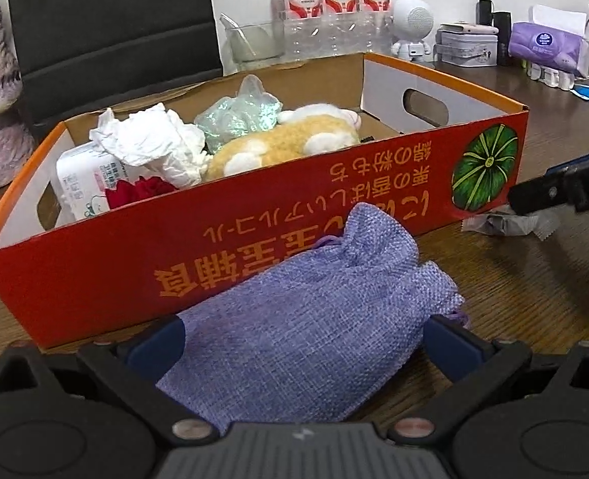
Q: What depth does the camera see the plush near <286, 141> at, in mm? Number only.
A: 228
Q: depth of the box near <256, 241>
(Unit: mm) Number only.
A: 182
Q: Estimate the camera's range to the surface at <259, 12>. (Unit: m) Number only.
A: 0.518
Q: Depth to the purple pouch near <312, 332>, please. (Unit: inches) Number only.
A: 5.7
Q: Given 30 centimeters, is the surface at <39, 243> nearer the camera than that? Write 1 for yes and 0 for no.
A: 1
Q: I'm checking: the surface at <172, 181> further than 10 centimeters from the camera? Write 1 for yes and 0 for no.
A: 1
